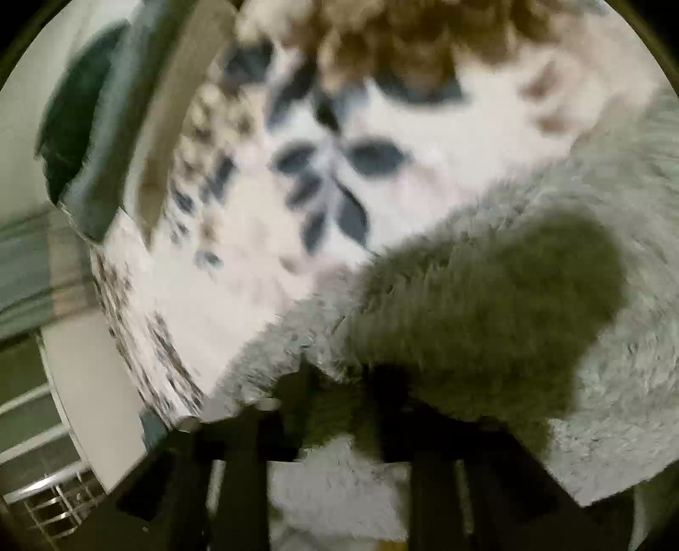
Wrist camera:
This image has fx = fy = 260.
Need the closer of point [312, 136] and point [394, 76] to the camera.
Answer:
point [394, 76]
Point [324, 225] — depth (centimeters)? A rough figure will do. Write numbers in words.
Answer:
thirteen centimetres
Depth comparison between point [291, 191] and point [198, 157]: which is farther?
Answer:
point [198, 157]
